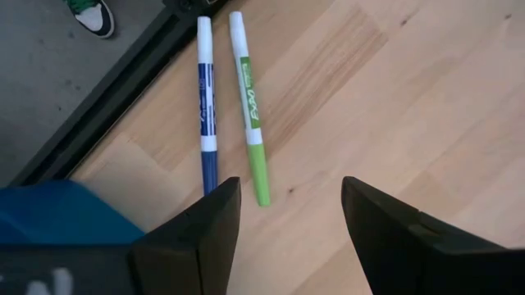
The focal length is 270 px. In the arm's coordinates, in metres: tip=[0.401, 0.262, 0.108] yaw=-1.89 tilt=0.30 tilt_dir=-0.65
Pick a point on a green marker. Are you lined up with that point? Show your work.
Green marker: pixel (254, 135)
Spot straight below the gripper: (266, 165)
Offset right in the picture ~ -0.008 m
Offset up in the picture ~ 0.022 m
Picture right, in the arm's axes = (cos(yaw), sin(yaw)) = (cos(-1.89), sin(-1.89)) = (-0.314, -0.949)
Picture up, in the arm's axes = (-sin(yaw), cos(yaw)) = (0.949, -0.314)
Move = offset right * picture right + offset up * picture up = -0.008 * (-0.314, -0.949) + 0.022 * (0.949, -0.314) = (0.023, 0.001) m
Target = tip + move = (0.401, 0.262) + (0.023, 0.001) = (0.424, 0.263) m
Length of the move = sqrt(0.023**2 + 0.001**2) = 0.023 m
Lined up (within 0.02 m)? 0.023 >= 0.02, so no
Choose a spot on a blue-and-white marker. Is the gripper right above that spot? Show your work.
Blue-and-white marker: pixel (205, 41)
Spot straight below the gripper: (266, 165)
Offset right in the picture ~ -0.042 m
Offset up in the picture ~ 0.085 m
Picture right, in the arm's axes = (cos(yaw), sin(yaw)) = (cos(-1.89), sin(-1.89)) = (-0.314, -0.949)
Picture up, in the arm's axes = (-sin(yaw), cos(yaw)) = (0.949, -0.314)
Move = offset right * picture right + offset up * picture up = -0.042 * (-0.314, -0.949) + 0.085 * (0.949, -0.314) = (0.094, 0.013) m
Target = tip + move = (0.401, 0.262) + (0.094, 0.013) = (0.495, 0.275) m
Length of the move = sqrt(0.094**2 + 0.013**2) = 0.095 m
Lined up (within 0.02 m)? 0.095 >= 0.02, so no
